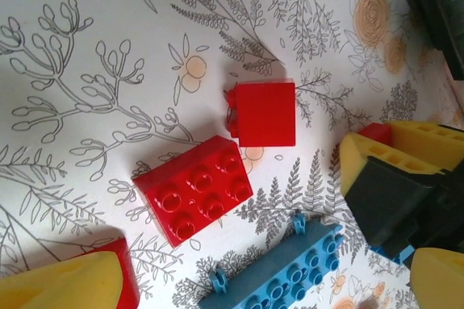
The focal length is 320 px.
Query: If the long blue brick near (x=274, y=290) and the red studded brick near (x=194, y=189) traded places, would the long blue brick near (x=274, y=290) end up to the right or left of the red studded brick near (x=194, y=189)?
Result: Left
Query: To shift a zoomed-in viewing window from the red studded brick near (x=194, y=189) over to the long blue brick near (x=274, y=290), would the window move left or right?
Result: Right
